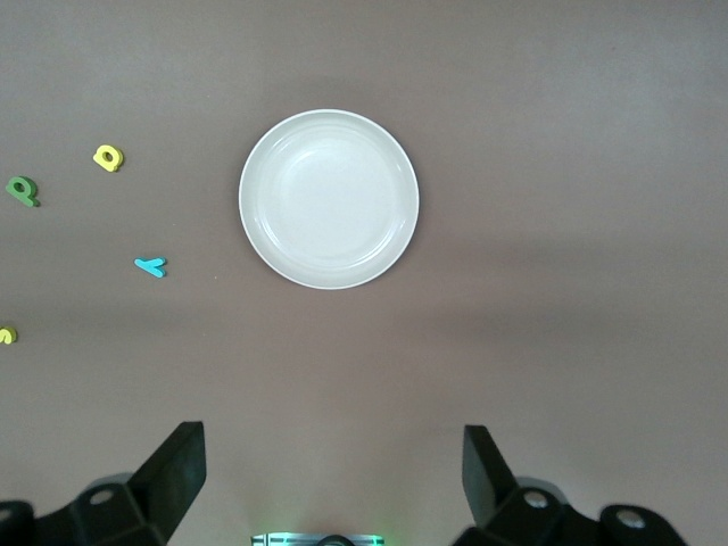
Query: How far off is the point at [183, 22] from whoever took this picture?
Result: 45.2 centimetres
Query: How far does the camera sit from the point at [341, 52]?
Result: 46.5 centimetres
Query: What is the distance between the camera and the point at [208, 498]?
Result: 62.8 centimetres
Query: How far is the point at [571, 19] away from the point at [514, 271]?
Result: 27.9 centimetres
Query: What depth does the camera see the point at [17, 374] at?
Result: 56.1 centimetres
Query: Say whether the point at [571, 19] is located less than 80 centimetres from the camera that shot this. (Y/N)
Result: Y
